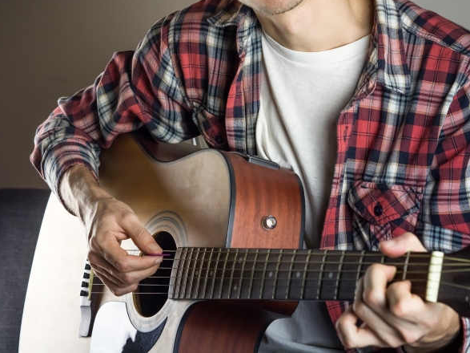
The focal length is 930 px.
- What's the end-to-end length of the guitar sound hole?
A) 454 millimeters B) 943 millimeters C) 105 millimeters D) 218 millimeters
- C
